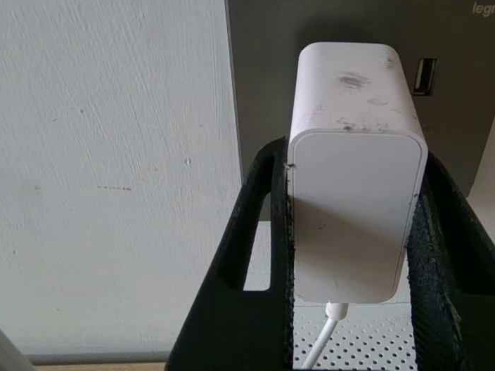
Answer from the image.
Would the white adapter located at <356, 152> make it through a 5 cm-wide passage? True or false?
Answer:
True
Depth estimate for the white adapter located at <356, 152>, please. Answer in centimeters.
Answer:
About 9.6 cm
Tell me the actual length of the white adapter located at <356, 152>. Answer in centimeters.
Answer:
About 7.0 cm
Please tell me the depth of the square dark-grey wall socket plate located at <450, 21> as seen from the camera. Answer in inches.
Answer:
About 5.1 in
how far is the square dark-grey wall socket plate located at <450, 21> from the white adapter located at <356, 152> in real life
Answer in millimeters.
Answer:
About 60 mm
